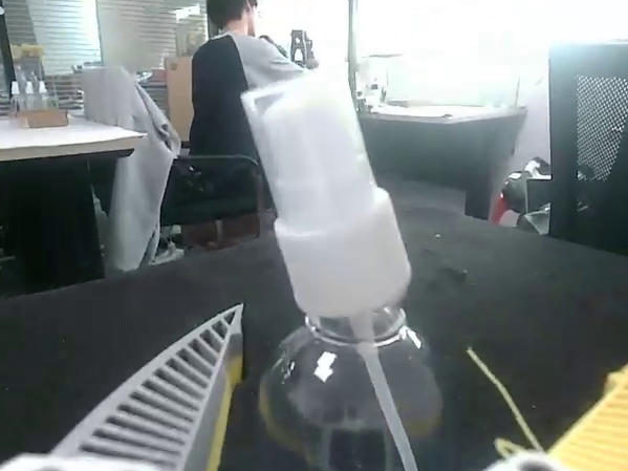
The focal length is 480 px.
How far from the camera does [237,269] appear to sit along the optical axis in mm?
383

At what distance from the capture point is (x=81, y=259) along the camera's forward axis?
47.18 inches

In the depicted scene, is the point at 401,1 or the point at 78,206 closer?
the point at 78,206

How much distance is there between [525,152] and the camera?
2232 mm

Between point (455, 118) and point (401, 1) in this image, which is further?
point (401, 1)

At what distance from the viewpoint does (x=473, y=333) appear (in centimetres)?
29.5

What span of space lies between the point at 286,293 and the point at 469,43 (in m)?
2.464

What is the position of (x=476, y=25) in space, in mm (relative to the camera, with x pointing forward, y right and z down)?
(2395, 810, -1046)

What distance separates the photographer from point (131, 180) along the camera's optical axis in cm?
133.2

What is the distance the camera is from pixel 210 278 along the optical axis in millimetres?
365

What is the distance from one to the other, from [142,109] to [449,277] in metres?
1.257

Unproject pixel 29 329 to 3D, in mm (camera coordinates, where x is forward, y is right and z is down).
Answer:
(295, -178, 59)

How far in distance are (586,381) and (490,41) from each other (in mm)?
2442

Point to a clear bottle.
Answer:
(347, 401)

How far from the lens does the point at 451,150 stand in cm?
215.7

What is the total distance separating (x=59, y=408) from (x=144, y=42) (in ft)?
8.904

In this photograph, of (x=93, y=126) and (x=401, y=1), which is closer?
(x=93, y=126)

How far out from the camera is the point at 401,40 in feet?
9.056
